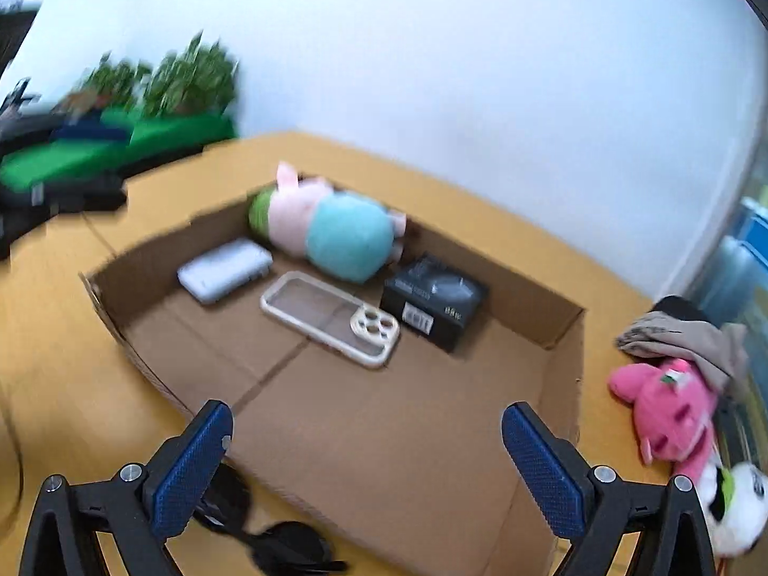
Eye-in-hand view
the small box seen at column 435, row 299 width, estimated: 9.8 cm
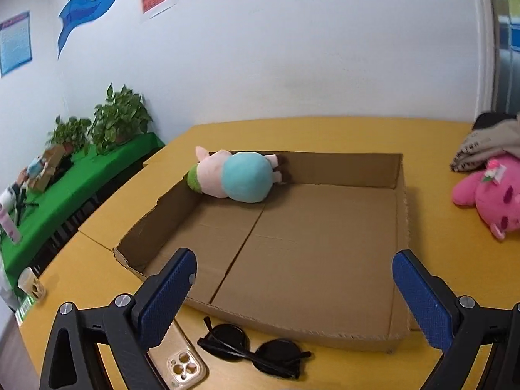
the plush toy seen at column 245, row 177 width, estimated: 9.4 cm
